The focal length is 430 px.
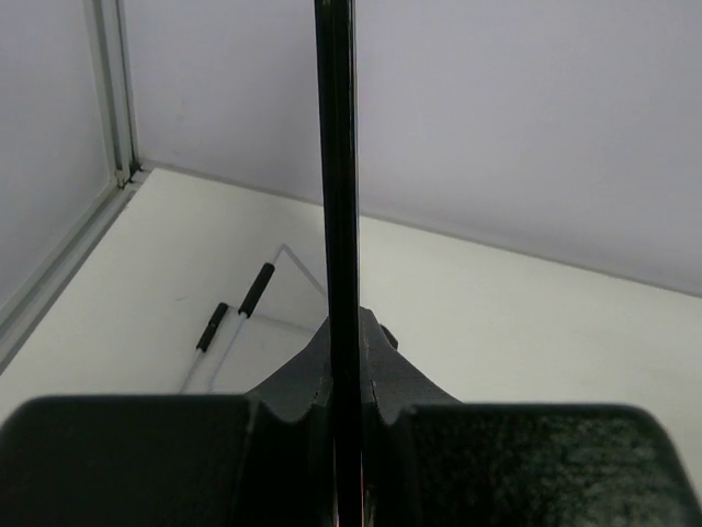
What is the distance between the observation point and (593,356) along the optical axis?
531mm

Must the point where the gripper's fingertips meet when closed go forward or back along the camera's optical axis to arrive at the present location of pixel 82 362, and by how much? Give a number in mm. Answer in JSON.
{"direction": "forward", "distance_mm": 218}

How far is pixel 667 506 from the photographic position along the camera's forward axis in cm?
2.9

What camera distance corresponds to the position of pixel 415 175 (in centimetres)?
59.1

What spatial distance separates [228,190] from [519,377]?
43.3 centimetres

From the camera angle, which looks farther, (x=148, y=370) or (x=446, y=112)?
(x=446, y=112)

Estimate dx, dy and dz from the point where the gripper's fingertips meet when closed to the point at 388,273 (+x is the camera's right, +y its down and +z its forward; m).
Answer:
(0.046, -0.013, 0.394)

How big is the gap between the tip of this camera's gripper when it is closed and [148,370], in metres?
0.30

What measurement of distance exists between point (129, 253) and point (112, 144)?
0.621 feet

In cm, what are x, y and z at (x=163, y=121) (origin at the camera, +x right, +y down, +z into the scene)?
(-25.0, -19.6, 56.3)

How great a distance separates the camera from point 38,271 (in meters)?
0.45

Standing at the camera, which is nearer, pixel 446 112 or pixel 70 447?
pixel 70 447

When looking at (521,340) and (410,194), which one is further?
(410,194)

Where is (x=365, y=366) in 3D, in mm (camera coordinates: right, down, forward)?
(3, 21, 96)

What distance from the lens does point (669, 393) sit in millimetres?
518

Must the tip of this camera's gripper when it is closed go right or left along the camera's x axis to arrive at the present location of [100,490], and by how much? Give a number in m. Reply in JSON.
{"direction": "left", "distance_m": 0.016}

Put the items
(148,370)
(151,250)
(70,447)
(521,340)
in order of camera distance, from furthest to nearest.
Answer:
(521,340) > (151,250) > (148,370) > (70,447)

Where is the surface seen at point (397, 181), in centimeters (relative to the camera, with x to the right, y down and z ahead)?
(6.1, -12.3, 60.0)

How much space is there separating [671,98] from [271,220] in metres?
0.51

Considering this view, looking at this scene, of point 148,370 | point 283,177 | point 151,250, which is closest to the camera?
point 148,370

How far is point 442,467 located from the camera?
0.101 ft

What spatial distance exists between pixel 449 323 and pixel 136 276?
35.0cm

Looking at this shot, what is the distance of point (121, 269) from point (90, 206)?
15.3 cm

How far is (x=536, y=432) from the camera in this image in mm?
32

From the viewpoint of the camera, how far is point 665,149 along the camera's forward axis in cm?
54.7

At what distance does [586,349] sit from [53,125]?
0.66 meters

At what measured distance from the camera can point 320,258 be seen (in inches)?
20.95
